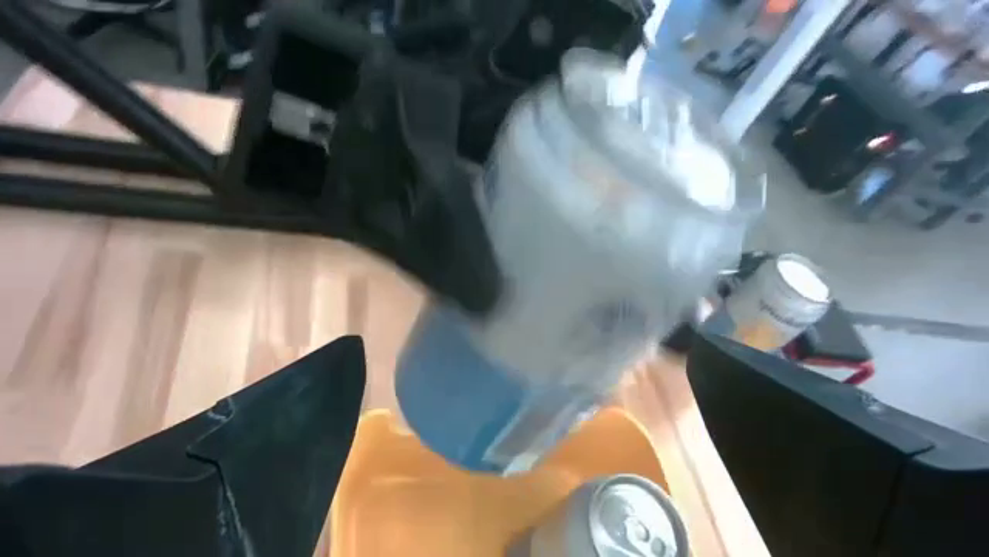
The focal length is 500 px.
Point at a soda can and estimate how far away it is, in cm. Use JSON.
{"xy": [778, 304], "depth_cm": 43.9}
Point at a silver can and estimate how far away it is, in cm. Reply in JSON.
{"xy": [615, 519], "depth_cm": 24.7}
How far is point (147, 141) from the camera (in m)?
0.35
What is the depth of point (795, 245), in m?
2.47
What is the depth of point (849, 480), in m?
0.07
